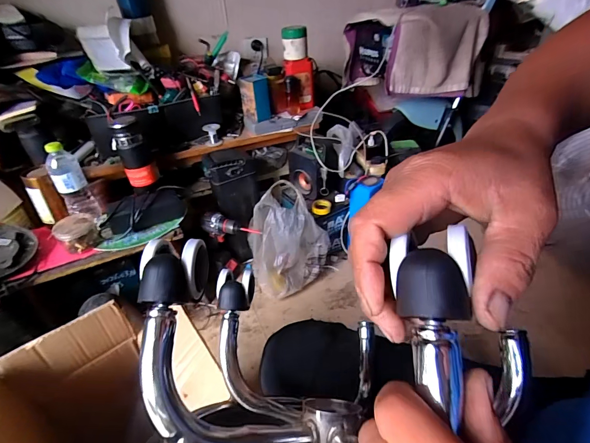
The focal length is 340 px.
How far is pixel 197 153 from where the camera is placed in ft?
3.321

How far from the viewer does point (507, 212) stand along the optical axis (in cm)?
18.4

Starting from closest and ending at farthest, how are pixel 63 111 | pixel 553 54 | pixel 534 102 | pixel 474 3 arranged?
1. pixel 534 102
2. pixel 553 54
3. pixel 63 111
4. pixel 474 3

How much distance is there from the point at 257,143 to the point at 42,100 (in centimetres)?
58.1

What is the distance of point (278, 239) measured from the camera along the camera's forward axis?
3.221ft

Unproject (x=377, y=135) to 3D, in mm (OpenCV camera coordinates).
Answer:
(268, -281, 1122)

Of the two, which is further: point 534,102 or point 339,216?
point 339,216

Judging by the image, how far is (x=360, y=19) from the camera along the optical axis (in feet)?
3.636

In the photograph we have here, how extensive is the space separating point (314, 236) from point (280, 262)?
12.4cm

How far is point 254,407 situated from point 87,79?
37.03 inches

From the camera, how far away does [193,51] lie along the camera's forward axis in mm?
1196

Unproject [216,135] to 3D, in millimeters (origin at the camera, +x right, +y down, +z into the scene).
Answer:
(-239, -262, 1026)

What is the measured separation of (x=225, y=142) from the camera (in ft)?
3.447

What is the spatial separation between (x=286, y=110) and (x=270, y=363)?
0.868 metres

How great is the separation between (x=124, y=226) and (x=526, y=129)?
0.838 metres

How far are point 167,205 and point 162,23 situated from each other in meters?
0.646

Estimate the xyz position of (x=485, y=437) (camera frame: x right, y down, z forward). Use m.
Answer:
(0.083, 0.094, 0.155)

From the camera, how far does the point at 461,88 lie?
111.4 cm

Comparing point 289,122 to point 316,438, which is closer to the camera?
point 316,438

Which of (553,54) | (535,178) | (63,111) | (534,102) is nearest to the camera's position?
(535,178)

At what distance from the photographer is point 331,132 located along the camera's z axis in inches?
43.81

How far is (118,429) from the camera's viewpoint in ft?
2.022
